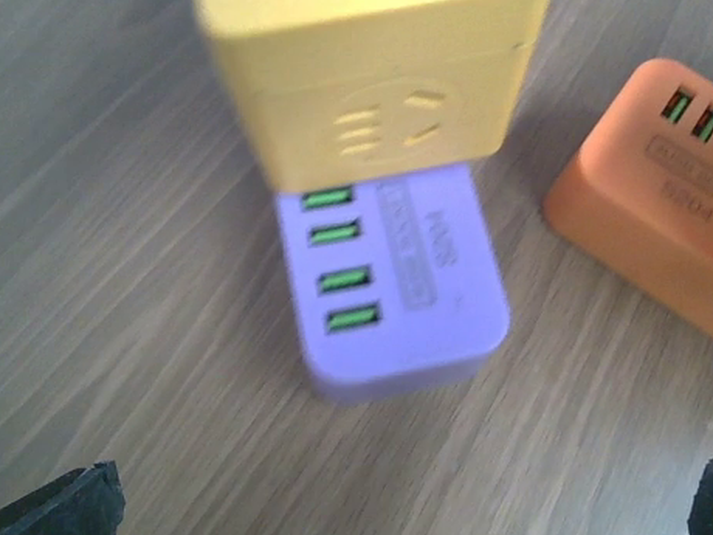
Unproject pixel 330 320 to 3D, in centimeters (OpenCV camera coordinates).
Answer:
(-0.6, 1.2, 14.0)

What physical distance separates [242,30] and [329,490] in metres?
0.11

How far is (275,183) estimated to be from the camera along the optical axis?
14.3cm

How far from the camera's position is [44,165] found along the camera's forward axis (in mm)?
189

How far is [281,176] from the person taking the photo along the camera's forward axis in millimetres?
139

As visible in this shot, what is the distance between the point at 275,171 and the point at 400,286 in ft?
0.13

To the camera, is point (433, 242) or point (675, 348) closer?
point (433, 242)

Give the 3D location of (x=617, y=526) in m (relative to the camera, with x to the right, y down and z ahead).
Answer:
(0.069, 0.068, 0.153)

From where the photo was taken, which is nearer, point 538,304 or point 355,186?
point 355,186

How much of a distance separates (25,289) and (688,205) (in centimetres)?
18.0

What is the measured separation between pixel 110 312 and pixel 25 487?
4.9cm

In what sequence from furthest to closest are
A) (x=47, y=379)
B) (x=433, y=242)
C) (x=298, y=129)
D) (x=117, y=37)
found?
(x=117, y=37)
(x=47, y=379)
(x=433, y=242)
(x=298, y=129)

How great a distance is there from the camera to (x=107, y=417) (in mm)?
163

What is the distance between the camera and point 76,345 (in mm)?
170

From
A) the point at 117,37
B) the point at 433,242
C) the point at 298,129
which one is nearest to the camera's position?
the point at 298,129

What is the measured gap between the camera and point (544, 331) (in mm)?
171

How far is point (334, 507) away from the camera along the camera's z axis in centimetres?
15.5

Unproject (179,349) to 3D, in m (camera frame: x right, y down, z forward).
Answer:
(-0.048, 0.023, 0.169)

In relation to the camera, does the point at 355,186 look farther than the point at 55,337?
No

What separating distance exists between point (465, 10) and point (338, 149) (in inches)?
1.68

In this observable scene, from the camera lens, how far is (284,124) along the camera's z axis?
0.12 metres

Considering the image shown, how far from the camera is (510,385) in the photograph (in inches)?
6.51

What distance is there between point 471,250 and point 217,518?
0.09 meters
